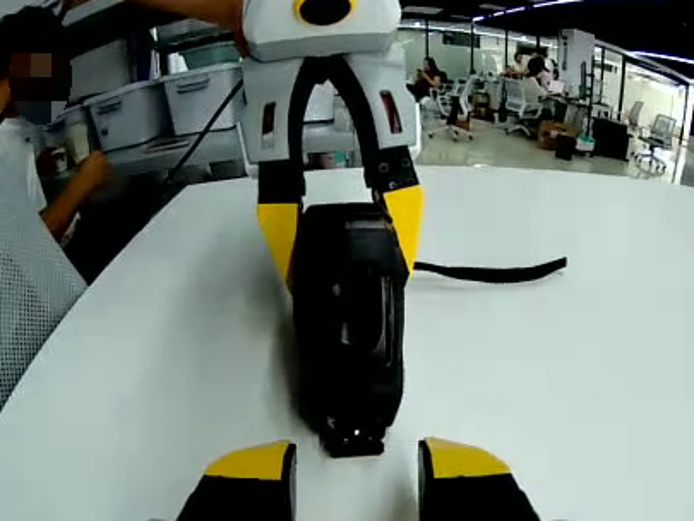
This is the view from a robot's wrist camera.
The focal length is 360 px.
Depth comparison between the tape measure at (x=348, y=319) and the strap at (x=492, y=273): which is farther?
the strap

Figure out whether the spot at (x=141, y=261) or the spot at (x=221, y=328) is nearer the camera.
the spot at (x=221, y=328)

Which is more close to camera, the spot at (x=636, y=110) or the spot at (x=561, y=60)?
the spot at (x=636, y=110)

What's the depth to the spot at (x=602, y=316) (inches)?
approximately 8.2 inches

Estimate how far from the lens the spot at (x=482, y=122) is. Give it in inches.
approximately 195.3 inches

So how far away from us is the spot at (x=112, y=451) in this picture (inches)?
approximately 5.3 inches

